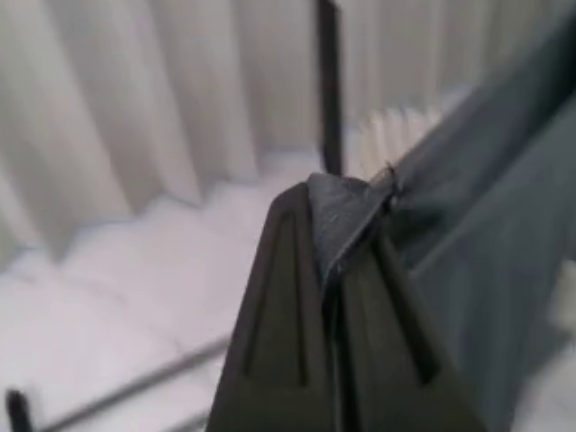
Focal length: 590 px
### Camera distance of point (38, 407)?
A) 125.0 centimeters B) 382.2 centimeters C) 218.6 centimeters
A)

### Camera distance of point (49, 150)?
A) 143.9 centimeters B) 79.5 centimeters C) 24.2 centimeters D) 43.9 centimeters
A)

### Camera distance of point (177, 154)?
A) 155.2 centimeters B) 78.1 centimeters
A)

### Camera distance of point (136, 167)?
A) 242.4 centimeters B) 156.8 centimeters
B)

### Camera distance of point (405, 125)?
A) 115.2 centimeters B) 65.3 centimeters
A)

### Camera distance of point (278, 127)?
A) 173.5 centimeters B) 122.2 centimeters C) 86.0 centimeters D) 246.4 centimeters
A)

